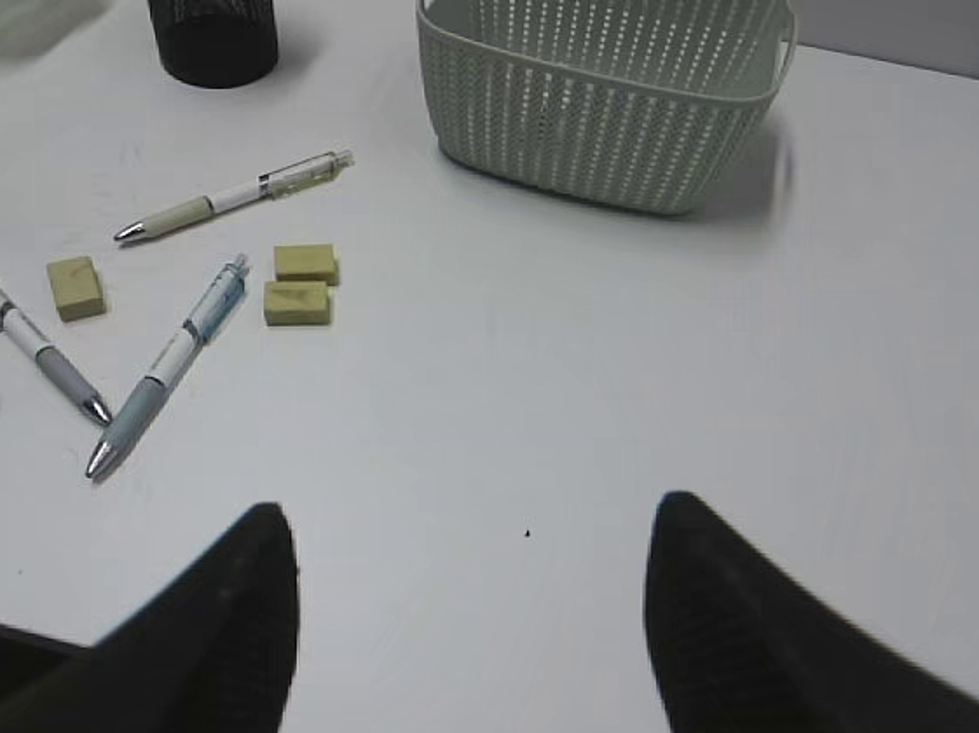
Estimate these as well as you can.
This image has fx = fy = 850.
the yellow eraser @ column 75, row 288 lateral position vs fingertips (centimetres; positive means right): -19.1
fingertip plane to the yellow eraser @ column 75, row 288 (centimetres): 31.2
